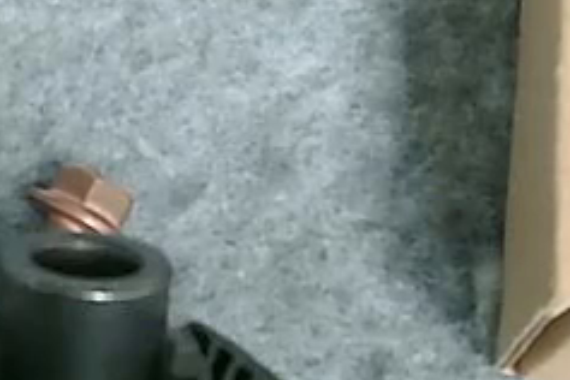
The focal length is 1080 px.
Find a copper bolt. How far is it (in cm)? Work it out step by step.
Pixel: (82, 203)
Edges: (30, 198), (131, 198)
Span in the image = 131 - 30 = 101 px
Real span ≈ 1.8 cm
Distance from the camera = focal length × real span / span in the image = 1080 × 1.8 / 101 = 19.2 cm
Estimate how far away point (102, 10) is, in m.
0.22
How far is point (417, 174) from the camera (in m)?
0.20
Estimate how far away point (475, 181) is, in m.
0.19
